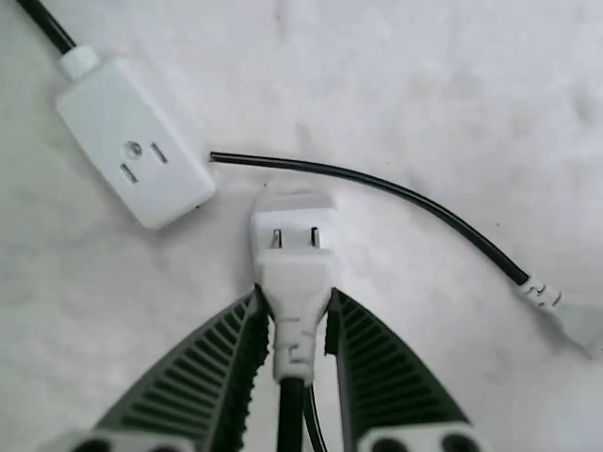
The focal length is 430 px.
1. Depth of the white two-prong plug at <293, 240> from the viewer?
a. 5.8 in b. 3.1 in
a
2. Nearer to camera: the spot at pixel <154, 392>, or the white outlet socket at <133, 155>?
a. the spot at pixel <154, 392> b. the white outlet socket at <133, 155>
a
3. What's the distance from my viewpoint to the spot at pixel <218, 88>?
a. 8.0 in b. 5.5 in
b
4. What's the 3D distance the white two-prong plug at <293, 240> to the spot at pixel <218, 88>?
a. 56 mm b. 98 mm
a
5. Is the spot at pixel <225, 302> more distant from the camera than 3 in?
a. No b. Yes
b
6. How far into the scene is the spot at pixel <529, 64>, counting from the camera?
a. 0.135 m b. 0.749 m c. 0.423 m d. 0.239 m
a
